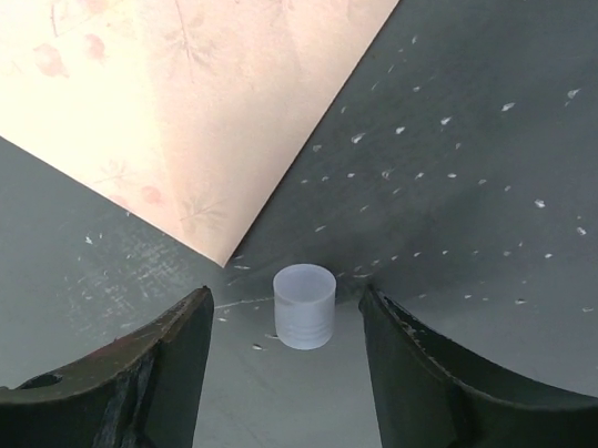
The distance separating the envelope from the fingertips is 7.5 cm.
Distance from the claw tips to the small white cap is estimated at 1.3 cm.
